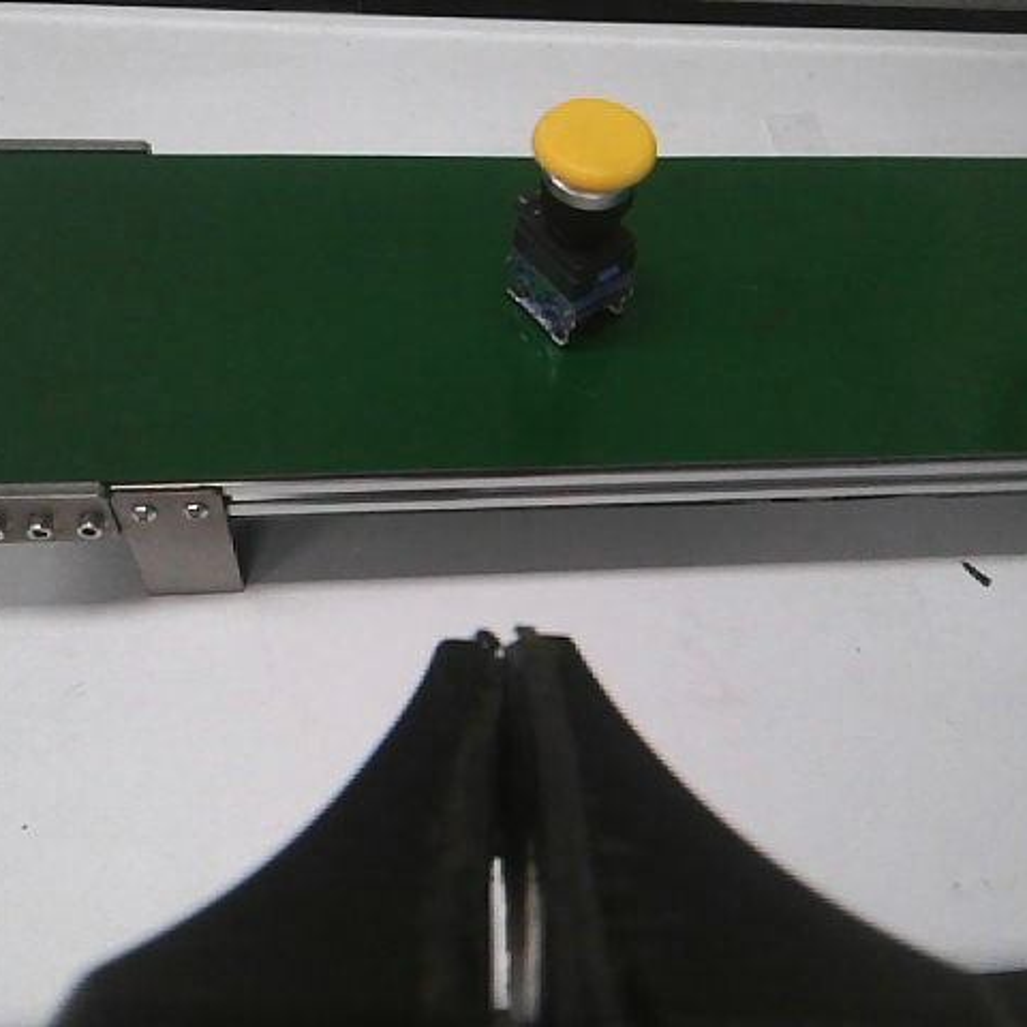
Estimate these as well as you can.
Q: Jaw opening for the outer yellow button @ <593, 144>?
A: My estimate is 37 millimetres.
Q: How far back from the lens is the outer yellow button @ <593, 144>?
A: Maybe 315 millimetres.
